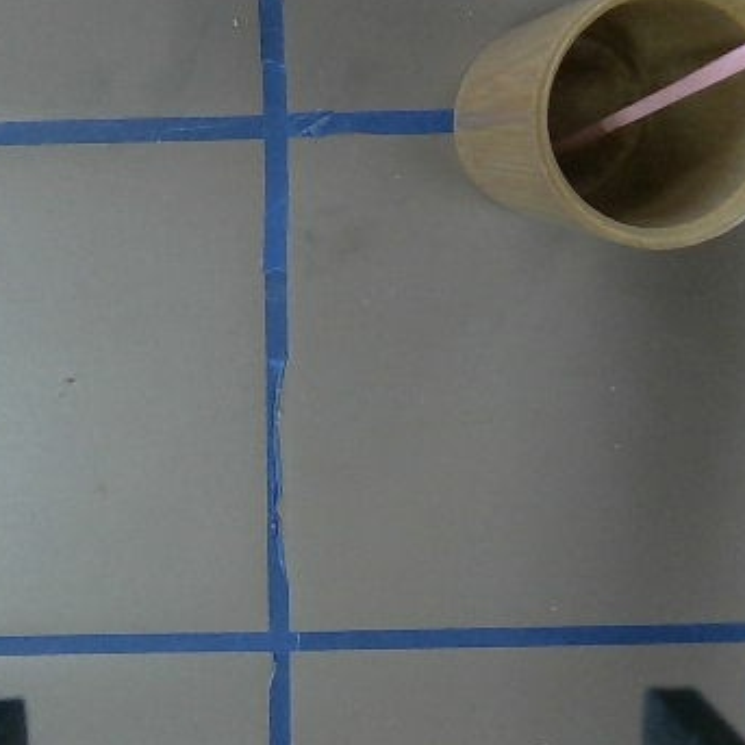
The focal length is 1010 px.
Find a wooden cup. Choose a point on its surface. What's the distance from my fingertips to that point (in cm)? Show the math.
Where the fingertips would meet: at (328, 715), depth ≈ 16.0 cm
Wooden cup: at (672, 179), depth ≈ 38.0 cm
Forward = object depth - fingertip depth = 38.0 - 16.0 = 22.0 cm
Right of the fingertips ≈ 14.5 cm
Down from the fingertips ≈ -12.3 cm
Straight-line distance = sqrt(forward^2 + right^2 + down^2) = sqrt(22.0^2 + 14.5^2 + (-12.3)^2) = 29.1 cm
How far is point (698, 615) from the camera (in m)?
0.478
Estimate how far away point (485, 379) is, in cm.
45.5
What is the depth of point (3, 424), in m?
0.460
